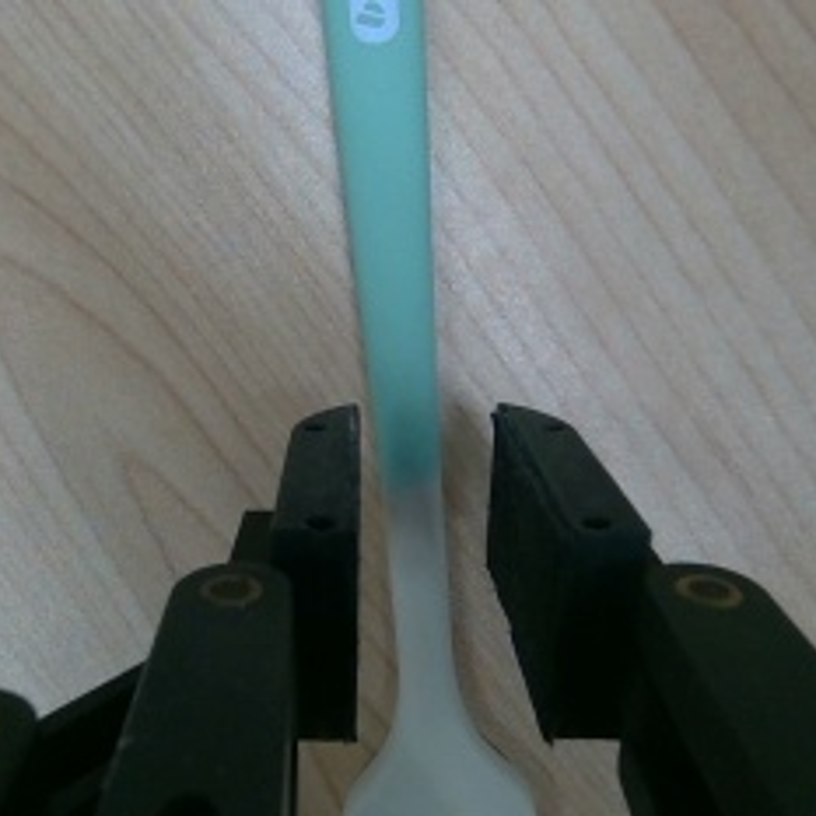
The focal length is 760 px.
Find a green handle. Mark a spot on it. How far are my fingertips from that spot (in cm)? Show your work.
Where the fingertips would meet: at (423, 464), depth ≈ 11.2 cm
Green handle: at (393, 313), depth ≈ 11.9 cm
Ahead = object depth - fingertip depth = 11.9 - 11.2 = 0.7 cm
Right of the fingertips ≈ -0.4 cm
Down from the fingertips ≈ -2.3 cm
Straight-line distance = √(ahead² + right² + down²) = √(0.7² + (-0.4)² + (-2.3)²) = 2.4 cm
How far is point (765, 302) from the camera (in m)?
0.122
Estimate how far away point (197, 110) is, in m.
0.119
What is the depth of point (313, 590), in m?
0.073
